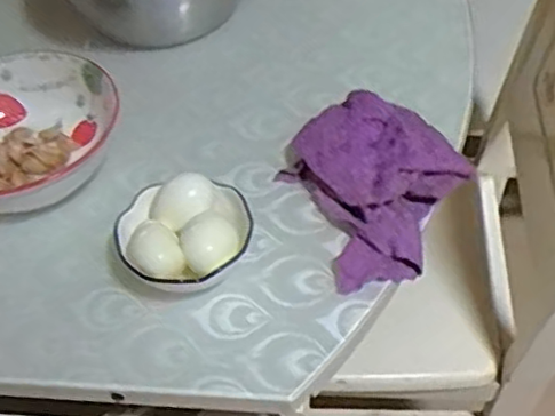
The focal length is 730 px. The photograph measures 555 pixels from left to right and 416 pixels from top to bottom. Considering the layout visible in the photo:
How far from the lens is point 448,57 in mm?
722

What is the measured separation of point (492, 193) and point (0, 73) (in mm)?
718

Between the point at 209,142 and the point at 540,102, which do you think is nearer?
the point at 209,142

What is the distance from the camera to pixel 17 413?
617 mm

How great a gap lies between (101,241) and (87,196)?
0.195ft

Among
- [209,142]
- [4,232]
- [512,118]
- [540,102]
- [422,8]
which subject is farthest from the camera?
[512,118]

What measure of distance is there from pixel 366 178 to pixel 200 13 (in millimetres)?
286

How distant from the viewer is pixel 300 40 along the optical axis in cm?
75.7

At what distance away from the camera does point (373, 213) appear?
576mm

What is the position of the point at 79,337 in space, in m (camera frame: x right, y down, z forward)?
(-0.147, 0.096, 0.537)

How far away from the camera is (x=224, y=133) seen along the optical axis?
0.679 m

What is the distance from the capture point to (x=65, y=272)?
58.0 centimetres

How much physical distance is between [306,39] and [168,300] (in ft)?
1.094

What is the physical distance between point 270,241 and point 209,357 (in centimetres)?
11.2

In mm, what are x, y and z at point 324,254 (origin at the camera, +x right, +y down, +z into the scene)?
(36, 36, 573)

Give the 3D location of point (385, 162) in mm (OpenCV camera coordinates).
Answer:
(87, -36, 596)

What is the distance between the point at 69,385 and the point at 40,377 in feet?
0.080

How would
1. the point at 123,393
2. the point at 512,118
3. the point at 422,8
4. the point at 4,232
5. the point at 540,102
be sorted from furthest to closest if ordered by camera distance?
the point at 512,118
the point at 540,102
the point at 422,8
the point at 4,232
the point at 123,393

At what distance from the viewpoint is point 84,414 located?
24.59 inches

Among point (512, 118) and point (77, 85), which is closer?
point (77, 85)

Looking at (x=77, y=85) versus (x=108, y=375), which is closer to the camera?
(x=108, y=375)

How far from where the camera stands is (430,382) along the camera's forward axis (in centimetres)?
88.2

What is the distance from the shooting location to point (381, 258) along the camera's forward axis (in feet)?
1.817
